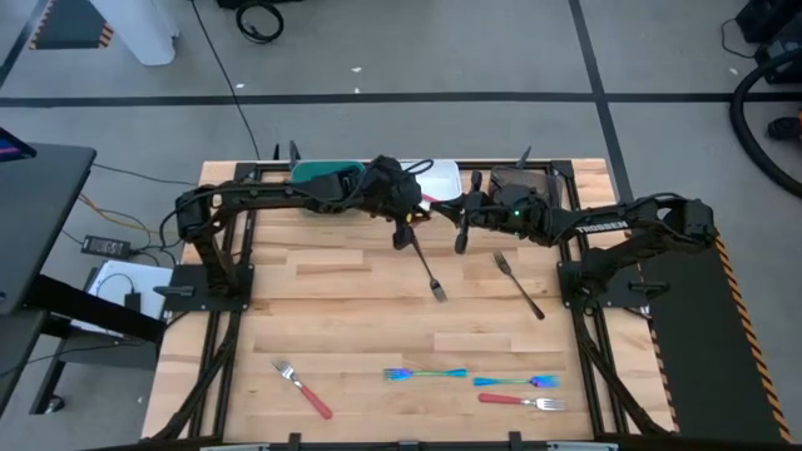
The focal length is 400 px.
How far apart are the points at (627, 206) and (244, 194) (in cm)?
68.0
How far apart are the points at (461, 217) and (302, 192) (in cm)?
34.2
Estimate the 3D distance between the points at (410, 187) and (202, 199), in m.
0.39
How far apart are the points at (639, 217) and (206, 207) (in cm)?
76.3
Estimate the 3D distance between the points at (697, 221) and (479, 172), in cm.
40.2
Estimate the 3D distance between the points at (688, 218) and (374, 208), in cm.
57.1
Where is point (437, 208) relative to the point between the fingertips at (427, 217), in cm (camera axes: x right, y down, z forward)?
1.9, -1.9, -4.5
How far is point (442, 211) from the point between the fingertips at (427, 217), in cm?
6.0
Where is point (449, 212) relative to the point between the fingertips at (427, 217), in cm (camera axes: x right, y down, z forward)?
4.3, -1.0, -5.9
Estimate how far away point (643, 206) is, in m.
0.70
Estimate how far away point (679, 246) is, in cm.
69.3
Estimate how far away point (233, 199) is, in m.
0.68
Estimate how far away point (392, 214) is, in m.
0.86
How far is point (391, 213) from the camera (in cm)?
85.4
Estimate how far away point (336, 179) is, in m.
0.78
